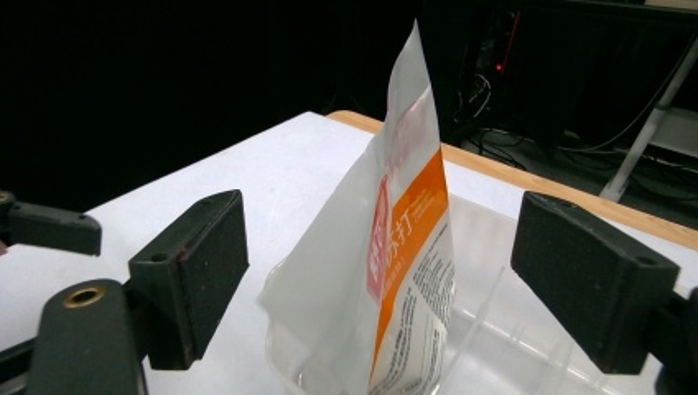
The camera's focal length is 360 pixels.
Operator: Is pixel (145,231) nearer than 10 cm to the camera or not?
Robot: No.
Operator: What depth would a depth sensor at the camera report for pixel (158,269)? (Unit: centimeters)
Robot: 6 cm.
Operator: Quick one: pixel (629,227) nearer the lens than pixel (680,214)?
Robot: Yes.
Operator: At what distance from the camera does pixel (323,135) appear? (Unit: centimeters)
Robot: 49 cm.
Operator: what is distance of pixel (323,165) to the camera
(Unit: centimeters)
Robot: 44 cm.
